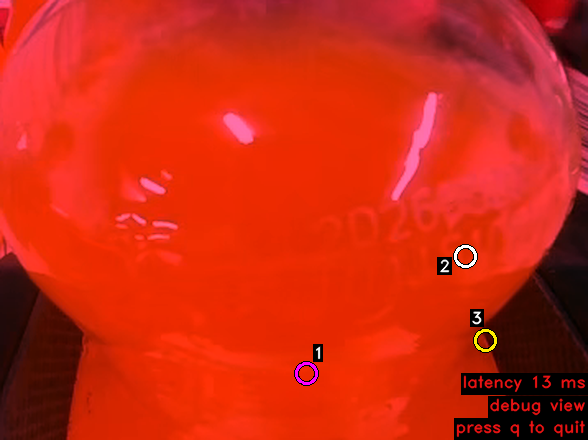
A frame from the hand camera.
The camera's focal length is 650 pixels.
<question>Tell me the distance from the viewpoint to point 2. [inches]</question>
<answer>about 2.5 inches</answer>
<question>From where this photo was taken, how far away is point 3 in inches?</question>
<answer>about 3.2 inches</answer>
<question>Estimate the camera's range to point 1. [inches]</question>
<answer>about 2.5 inches</answer>
